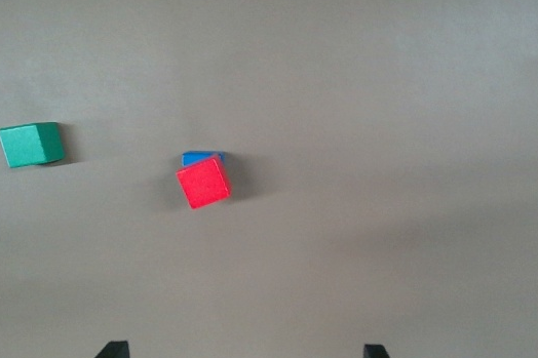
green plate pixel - not visible
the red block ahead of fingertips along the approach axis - 30 cm
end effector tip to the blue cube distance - 37 cm
